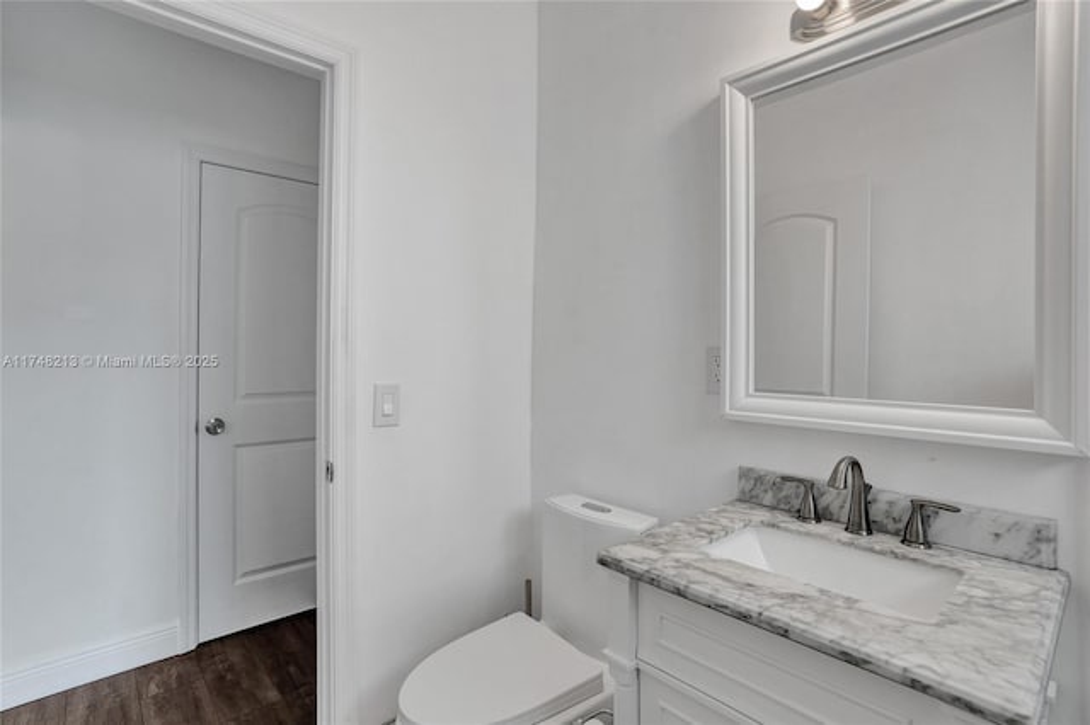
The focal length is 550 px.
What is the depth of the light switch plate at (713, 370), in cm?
132.9
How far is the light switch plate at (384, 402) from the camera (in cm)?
152.1
